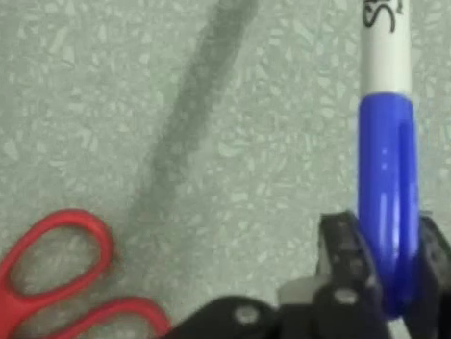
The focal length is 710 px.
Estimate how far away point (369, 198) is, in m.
0.158
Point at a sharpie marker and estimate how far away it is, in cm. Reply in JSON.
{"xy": [385, 109], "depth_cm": 16.2}
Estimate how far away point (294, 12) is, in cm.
24.6
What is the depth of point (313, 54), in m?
0.250
